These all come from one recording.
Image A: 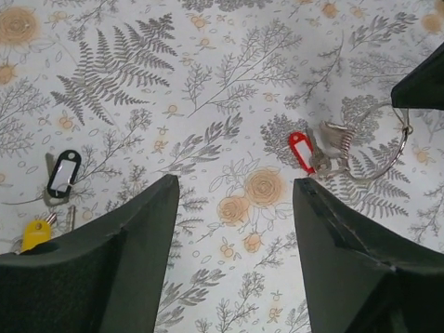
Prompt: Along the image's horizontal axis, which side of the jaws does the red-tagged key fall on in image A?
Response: right

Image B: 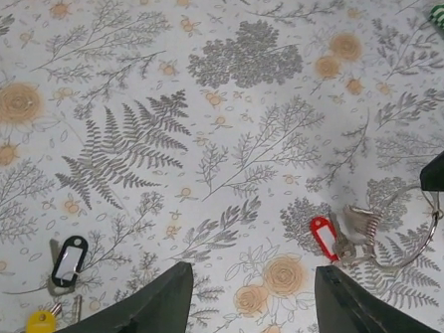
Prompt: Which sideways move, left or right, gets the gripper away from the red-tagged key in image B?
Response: left

